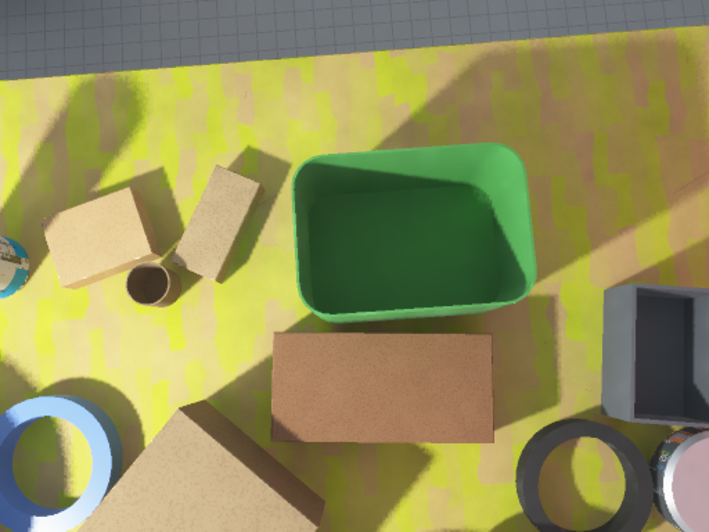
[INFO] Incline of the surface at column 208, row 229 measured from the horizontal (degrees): 0
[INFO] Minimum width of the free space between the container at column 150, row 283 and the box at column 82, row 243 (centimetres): 0.7
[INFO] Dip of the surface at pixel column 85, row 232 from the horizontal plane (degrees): 0
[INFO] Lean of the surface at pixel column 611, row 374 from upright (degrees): 0
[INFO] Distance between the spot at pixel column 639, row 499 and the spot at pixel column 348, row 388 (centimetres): 23.7
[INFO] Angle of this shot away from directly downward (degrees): 7
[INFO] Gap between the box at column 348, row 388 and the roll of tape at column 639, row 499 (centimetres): 3.3
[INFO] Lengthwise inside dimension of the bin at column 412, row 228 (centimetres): 15.6
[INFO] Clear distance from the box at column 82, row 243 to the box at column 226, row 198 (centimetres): 1.6
